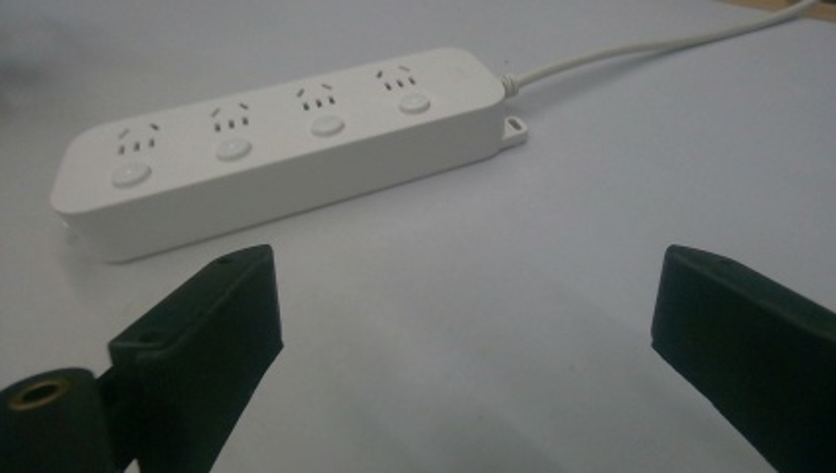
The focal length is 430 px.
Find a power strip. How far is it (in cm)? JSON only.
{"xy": [182, 174], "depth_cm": 17.6}
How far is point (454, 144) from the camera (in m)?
0.205
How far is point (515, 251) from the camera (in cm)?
17.9
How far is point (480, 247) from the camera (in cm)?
18.2
